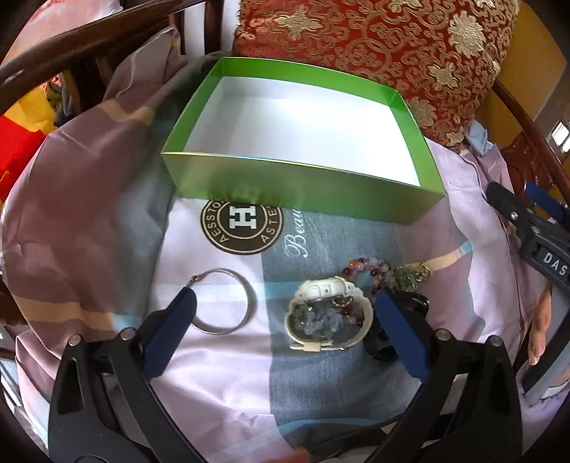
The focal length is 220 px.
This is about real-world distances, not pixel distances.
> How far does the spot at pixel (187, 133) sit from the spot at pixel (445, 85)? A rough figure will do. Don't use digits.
Three hundred seventy-one millimetres
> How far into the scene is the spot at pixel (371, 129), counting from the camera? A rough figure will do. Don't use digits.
Three hundred six millimetres
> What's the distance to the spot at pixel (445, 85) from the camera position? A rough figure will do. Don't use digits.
Two hundred thirteen millimetres
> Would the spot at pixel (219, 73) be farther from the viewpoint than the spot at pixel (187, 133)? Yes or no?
Yes
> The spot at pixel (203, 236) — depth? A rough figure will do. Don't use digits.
One hundred ninety-seven millimetres
